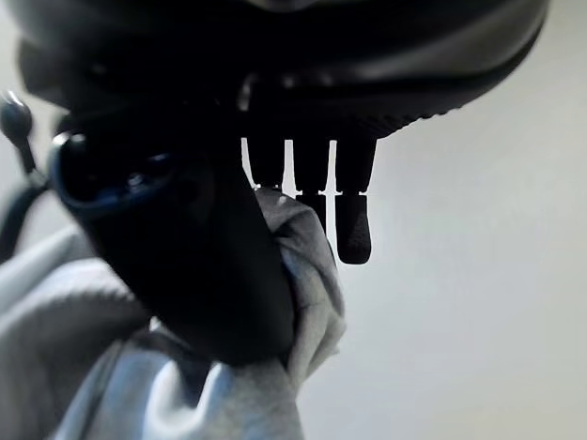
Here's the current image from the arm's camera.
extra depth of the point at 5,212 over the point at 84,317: 13.2 cm
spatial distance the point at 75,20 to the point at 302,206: 6.5 cm
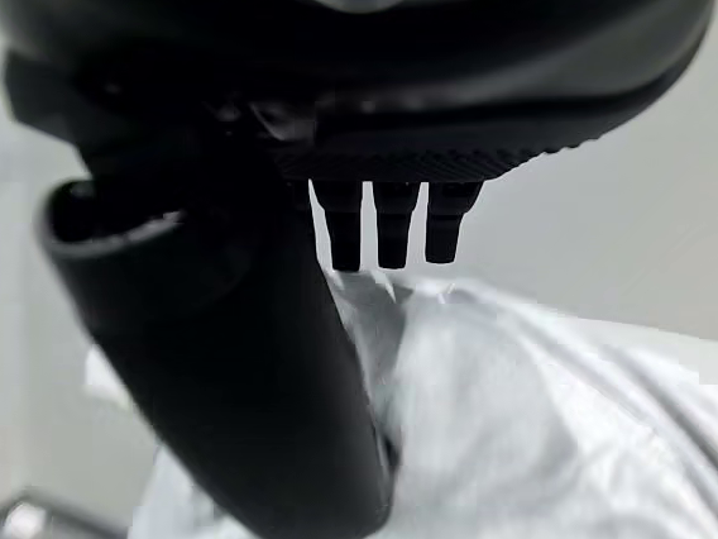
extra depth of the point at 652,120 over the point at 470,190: 20.4 cm
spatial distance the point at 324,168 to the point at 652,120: 40.3 cm
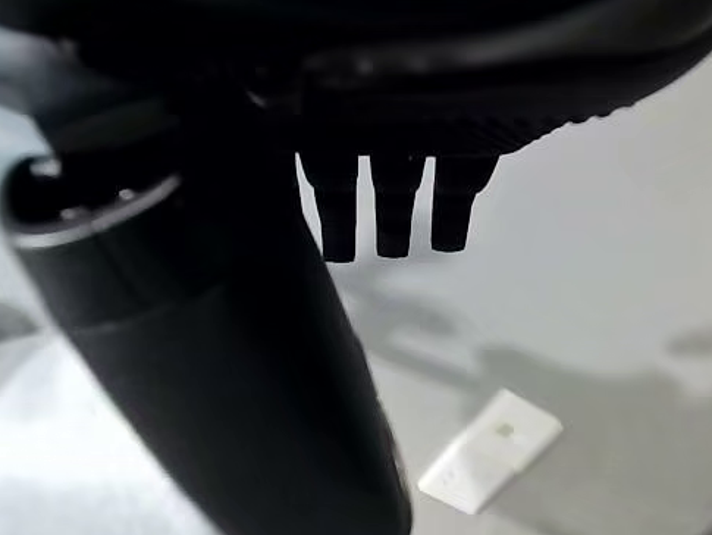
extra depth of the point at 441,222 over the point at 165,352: 9.2 cm
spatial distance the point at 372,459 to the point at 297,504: 1.5 cm
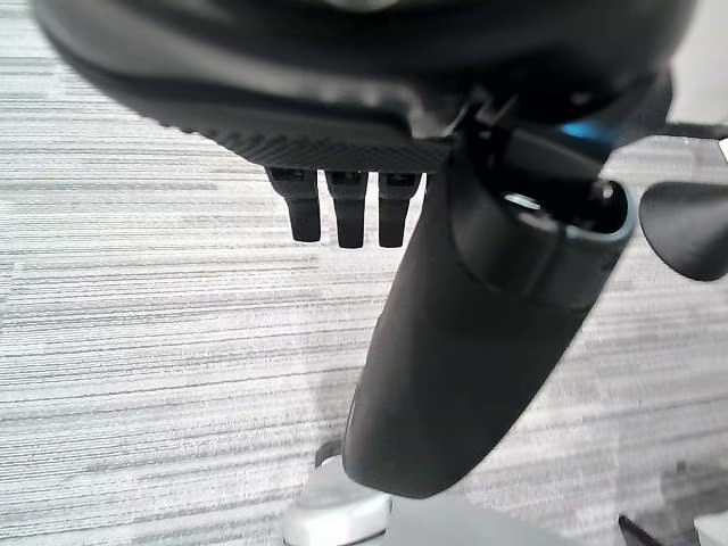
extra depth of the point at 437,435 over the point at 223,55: 3.0 cm
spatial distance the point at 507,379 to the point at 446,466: 2.9 cm
